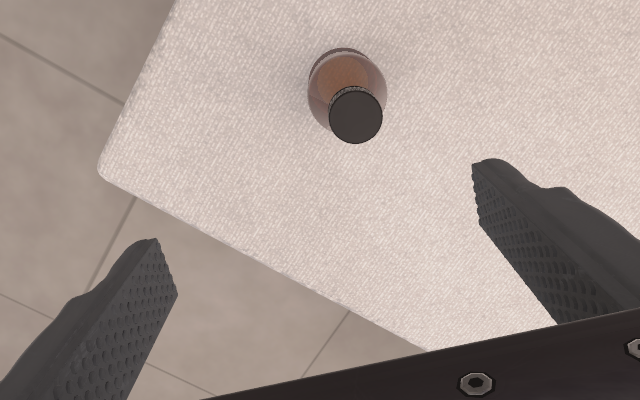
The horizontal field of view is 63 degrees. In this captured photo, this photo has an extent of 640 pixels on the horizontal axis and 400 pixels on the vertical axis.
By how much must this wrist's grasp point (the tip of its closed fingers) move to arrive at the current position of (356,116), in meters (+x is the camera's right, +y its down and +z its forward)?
(0.020, -0.057, 0.102)

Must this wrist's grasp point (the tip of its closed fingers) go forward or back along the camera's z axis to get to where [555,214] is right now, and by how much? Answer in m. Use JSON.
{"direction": "back", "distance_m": 0.060}

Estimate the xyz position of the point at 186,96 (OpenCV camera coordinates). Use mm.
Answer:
(-110, -85, 433)

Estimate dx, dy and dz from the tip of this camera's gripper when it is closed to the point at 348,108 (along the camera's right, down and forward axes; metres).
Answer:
(0.016, -0.061, 0.100)

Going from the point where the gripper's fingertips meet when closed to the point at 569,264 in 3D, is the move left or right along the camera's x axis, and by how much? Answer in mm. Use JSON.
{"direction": "right", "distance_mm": 51}

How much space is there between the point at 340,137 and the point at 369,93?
0.094 feet

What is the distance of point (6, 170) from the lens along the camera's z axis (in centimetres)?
122.0

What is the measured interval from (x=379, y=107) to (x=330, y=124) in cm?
2.8

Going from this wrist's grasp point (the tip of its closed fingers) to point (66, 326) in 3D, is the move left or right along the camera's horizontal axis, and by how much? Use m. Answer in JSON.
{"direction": "left", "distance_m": 0.064}

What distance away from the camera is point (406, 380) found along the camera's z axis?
2.71 inches

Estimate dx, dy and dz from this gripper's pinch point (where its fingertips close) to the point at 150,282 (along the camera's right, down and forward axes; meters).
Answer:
(-0.055, 0.016, -0.014)

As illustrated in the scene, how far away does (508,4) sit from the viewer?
0.411 m

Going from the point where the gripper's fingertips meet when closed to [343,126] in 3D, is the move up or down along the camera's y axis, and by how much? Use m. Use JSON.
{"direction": "up", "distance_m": 0.052}

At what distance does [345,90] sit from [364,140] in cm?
2.9

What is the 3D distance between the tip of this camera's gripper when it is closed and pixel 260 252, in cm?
30.3

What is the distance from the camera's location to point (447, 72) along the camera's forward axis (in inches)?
16.85

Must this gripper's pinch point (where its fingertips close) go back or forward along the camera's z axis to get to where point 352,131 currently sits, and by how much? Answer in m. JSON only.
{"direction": "forward", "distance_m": 0.105}

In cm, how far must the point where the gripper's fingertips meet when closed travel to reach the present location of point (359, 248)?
29.9

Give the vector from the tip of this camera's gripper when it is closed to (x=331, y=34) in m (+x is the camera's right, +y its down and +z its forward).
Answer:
(0.010, -0.142, 0.232)

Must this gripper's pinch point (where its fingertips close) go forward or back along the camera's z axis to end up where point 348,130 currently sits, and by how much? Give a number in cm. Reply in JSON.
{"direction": "forward", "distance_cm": 10.4}
